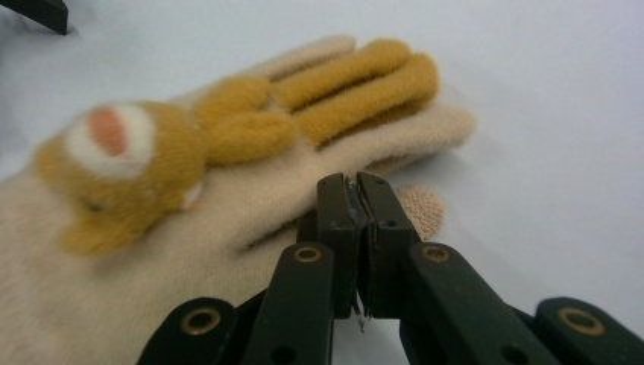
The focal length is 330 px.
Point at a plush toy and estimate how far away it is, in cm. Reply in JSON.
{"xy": [123, 163], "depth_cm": 8.4}
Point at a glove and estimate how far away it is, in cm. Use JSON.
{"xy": [88, 303], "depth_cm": 8.9}
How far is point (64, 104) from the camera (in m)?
0.182
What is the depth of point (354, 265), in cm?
7.6
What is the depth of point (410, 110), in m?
0.125
